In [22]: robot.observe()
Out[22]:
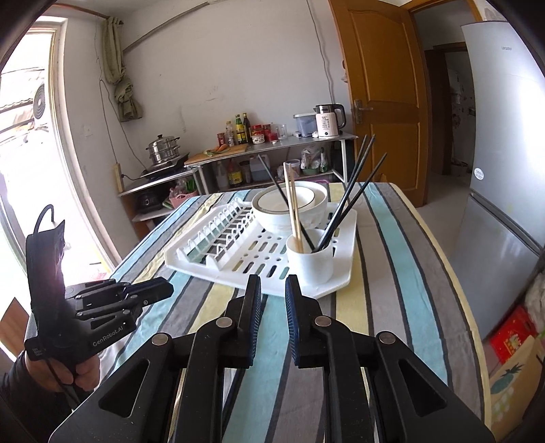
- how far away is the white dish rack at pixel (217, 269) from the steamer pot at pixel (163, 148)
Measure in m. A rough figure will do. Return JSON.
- {"estimate_m": 1.4}
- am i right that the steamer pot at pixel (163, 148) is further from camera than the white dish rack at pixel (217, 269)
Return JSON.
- {"estimate": true}
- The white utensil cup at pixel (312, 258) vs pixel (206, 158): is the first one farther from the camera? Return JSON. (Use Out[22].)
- {"estimate": false}
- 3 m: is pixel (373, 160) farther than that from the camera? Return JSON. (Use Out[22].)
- {"estimate": false}
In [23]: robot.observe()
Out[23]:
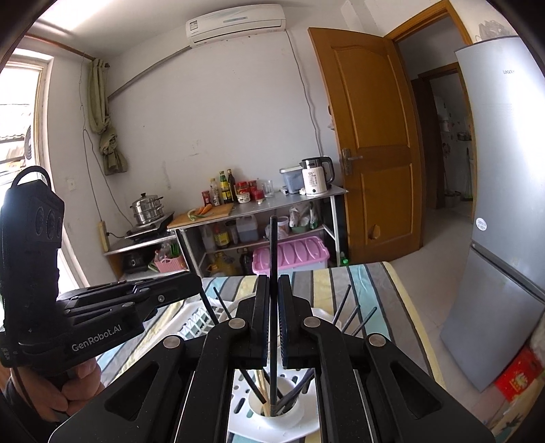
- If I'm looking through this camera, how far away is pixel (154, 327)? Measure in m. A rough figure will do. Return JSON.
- {"estimate_m": 0.5}
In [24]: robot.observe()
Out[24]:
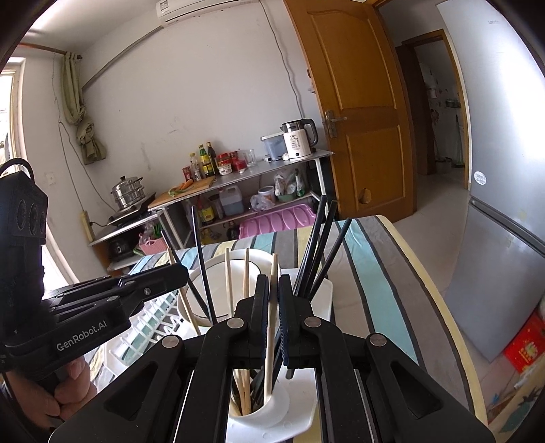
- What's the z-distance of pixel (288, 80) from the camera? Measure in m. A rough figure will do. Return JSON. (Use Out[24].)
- {"estimate_m": 1.3}
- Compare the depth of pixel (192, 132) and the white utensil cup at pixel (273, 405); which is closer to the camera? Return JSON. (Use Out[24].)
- {"estimate": "white utensil cup at pixel (273, 405)"}
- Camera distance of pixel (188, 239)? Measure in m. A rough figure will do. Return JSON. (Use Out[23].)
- {"estimate_m": 1.3}
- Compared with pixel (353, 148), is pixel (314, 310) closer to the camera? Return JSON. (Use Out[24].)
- {"estimate": true}
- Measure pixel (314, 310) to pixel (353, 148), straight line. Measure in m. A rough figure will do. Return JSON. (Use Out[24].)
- {"estimate_m": 1.3}
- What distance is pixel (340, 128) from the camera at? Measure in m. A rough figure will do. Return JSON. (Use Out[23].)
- {"estimate_m": 1.2}
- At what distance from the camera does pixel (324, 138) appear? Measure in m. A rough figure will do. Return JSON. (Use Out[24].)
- {"estimate_m": 1.4}
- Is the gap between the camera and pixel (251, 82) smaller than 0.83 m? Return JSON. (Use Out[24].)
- {"estimate": false}
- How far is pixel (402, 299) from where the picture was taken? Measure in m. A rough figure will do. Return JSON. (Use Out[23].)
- {"estimate_m": 0.4}
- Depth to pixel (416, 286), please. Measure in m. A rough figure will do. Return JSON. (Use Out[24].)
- {"estimate_m": 0.3}
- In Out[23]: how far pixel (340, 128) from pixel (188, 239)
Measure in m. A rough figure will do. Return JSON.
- {"estimate_m": 1.3}
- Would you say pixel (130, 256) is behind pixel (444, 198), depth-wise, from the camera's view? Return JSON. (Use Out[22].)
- {"estimate": false}
